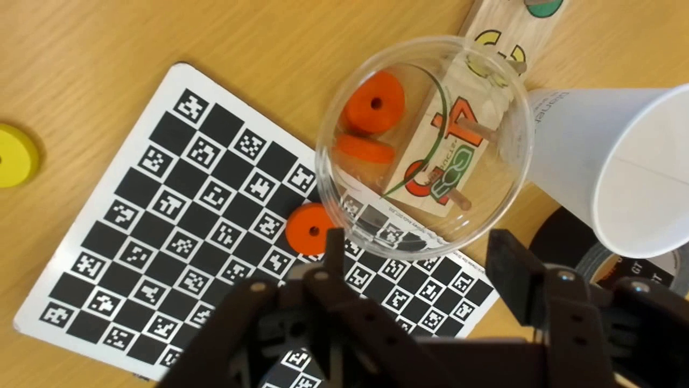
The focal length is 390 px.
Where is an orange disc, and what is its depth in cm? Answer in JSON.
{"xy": [374, 108], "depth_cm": 24.1}
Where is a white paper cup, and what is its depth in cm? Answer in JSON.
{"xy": [611, 147], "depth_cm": 17.9}
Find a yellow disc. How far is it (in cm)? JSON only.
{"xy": [18, 147], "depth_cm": 21.9}
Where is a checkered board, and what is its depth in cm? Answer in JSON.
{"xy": [175, 232], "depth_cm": 25.2}
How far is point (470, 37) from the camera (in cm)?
24.3
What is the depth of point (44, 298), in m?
0.24
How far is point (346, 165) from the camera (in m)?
0.27
